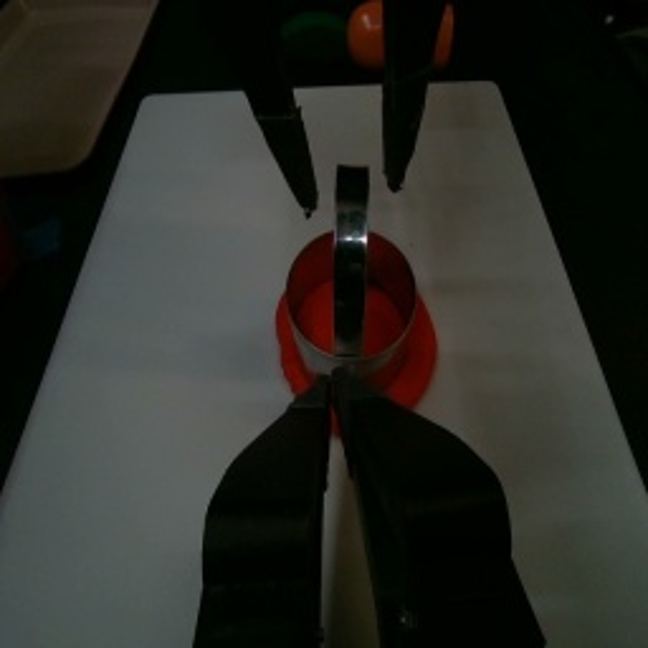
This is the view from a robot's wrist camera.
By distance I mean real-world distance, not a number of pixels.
distance between the point at (613, 446) and the point at (117, 277): 25.2 centimetres
the point at (198, 72) depth from viewpoint: 32.0 centimetres
the point at (596, 603) camera range: 14.1 centimetres
the point at (310, 510) depth from viewpoint: 7.2 centimetres
